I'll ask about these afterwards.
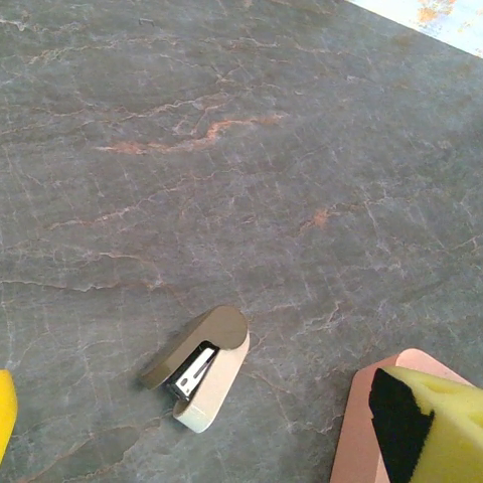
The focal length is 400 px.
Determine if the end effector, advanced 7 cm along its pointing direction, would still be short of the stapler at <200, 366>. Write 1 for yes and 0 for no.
1
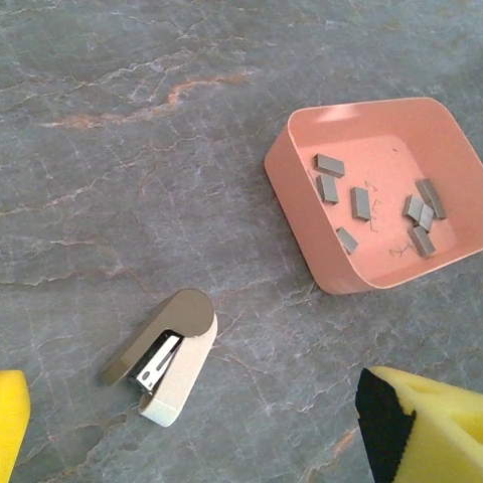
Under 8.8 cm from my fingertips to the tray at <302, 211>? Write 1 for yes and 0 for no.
0
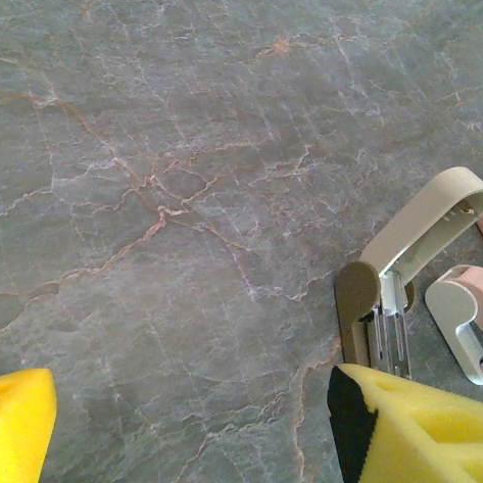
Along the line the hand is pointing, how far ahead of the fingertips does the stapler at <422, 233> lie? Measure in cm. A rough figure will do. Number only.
8
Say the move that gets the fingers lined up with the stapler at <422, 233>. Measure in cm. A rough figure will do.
right 10, up 0
